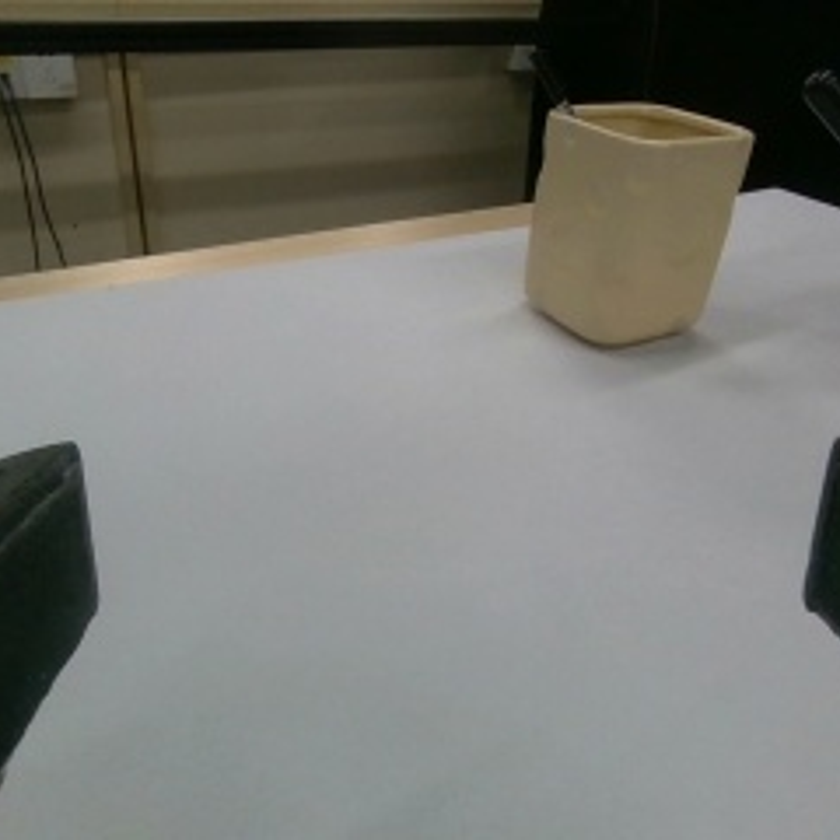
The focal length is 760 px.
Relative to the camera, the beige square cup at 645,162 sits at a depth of 346 mm.
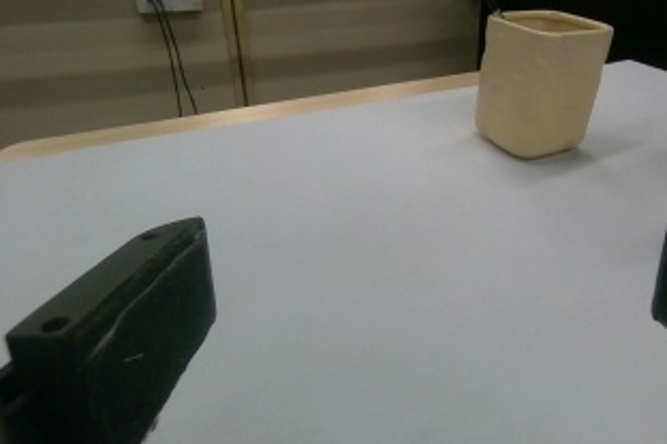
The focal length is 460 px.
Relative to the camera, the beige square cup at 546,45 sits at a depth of 346 mm.
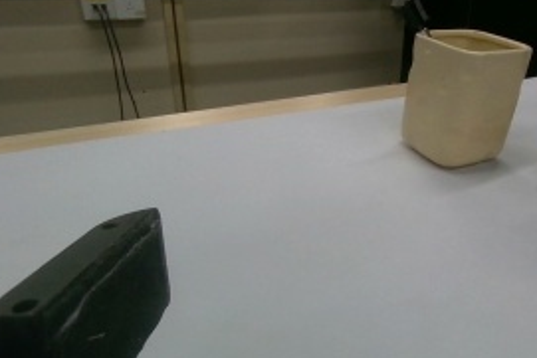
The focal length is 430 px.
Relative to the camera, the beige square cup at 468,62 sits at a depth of 342 mm.
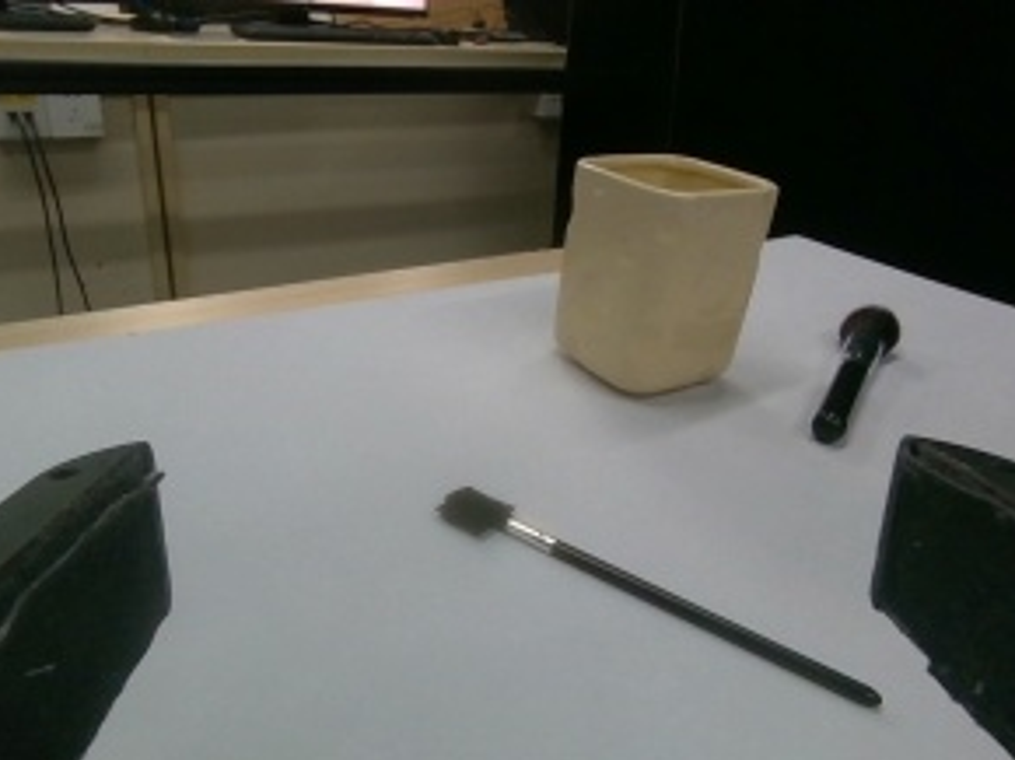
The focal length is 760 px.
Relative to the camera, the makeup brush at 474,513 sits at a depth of 303 mm.
